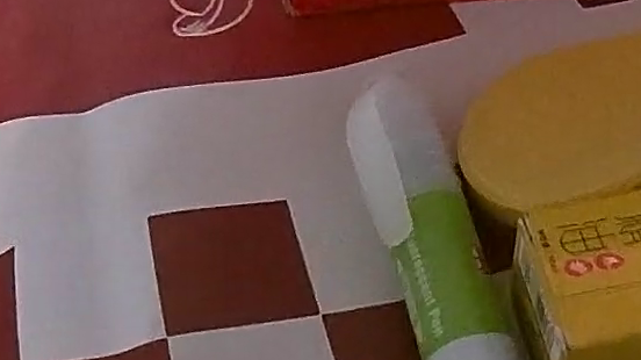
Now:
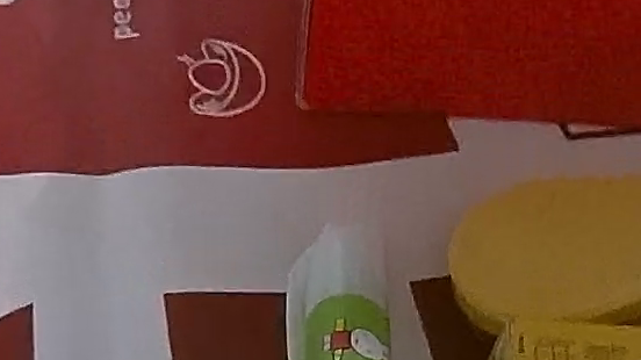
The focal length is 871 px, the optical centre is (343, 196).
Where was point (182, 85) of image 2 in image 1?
[165, 12]
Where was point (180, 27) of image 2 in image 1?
out of view
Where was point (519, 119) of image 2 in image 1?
out of view
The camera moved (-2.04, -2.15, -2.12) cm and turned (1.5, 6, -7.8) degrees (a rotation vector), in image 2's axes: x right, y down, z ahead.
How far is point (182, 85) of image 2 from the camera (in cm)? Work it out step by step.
In image 1: (165, 12)
Lens distortion: small
With the camera's turn undone = (165, 12) rotated by (-1.5, -6, 7.8) degrees = (95, 2)
Disparity in x = 95 - 182 = -87 px
Pixels from centre = 95 - 343 = -248 px
Depth = (focal length · move right - pixels from centre · move ahead) / disparity = (871 · (-2.04) - (-248) · (-2.12)) / (-87) = (-1776.84 - 525.76) / (-87) = -2302.6 / (-87) = 26.5 cm
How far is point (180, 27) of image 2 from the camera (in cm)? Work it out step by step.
In image 1: out of view, so can't triangulate
Depth ≈ 27.9 cm
